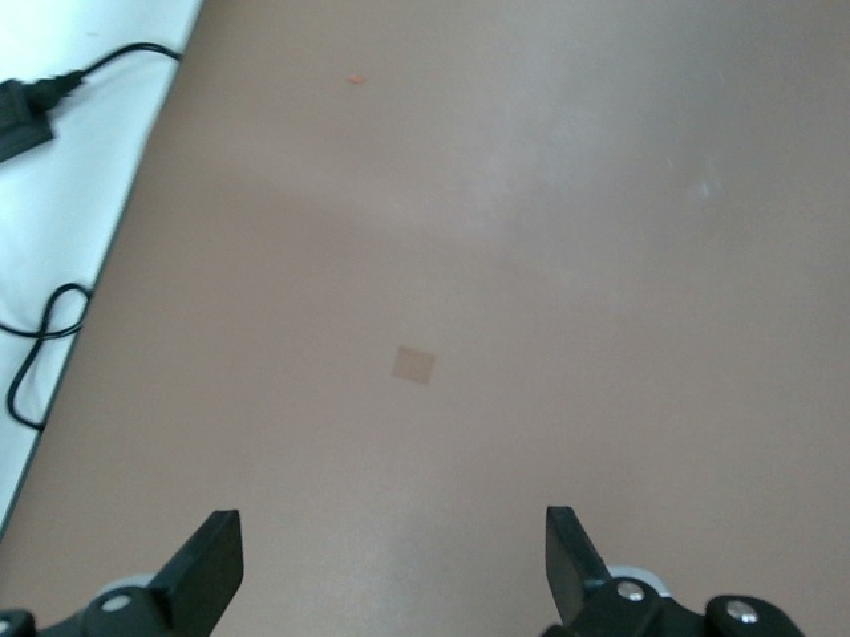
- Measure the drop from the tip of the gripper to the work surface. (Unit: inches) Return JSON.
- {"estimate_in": 8.7}
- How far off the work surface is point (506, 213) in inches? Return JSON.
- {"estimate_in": 0.0}
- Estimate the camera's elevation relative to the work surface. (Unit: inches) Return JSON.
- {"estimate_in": 15.1}
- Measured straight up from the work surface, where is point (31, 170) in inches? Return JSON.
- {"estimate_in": 0.9}
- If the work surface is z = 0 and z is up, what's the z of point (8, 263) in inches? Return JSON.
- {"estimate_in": 0.9}
